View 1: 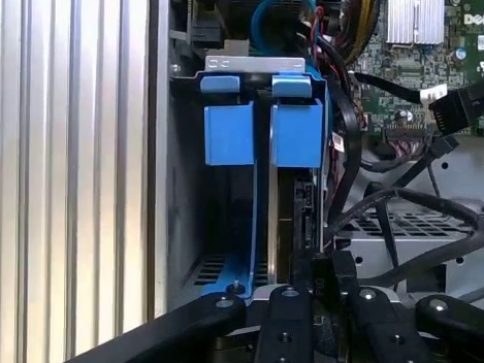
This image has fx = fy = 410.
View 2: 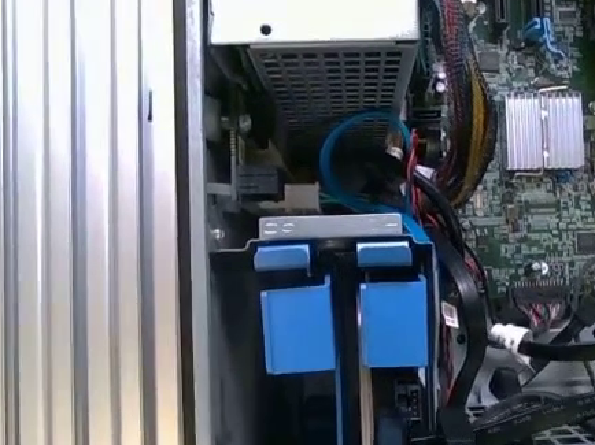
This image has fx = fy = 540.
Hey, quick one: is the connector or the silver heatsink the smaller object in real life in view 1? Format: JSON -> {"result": "connector"}
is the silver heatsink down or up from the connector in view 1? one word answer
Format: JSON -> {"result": "up"}
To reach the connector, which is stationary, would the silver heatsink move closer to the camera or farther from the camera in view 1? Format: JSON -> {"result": "closer"}
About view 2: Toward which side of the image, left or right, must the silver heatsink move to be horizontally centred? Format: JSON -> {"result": "left"}
